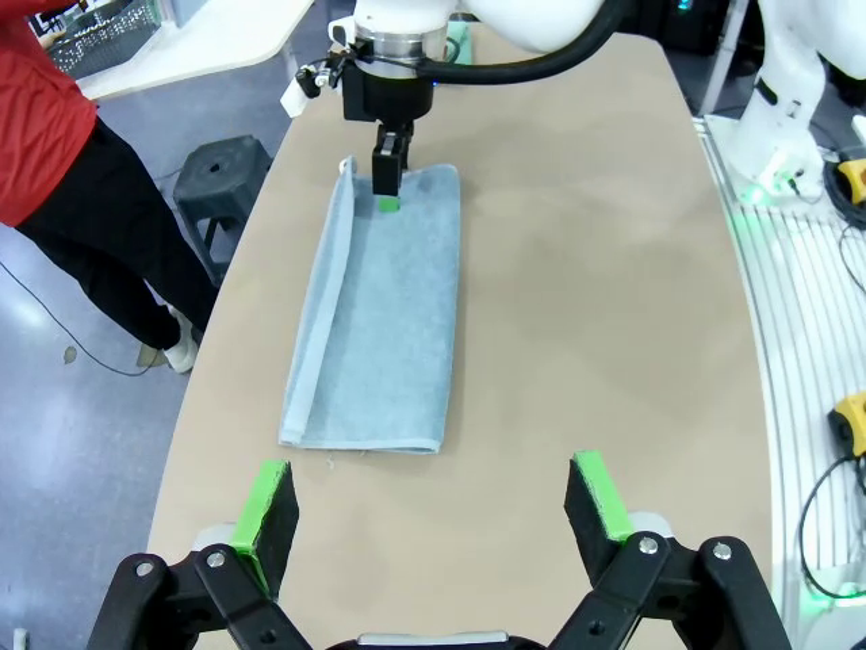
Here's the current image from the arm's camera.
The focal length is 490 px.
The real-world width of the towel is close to 15.9 centimeters.
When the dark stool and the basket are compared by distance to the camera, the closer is the basket.
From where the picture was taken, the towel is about 46.4 centimeters away.
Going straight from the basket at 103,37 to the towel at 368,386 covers 114.9 centimeters.
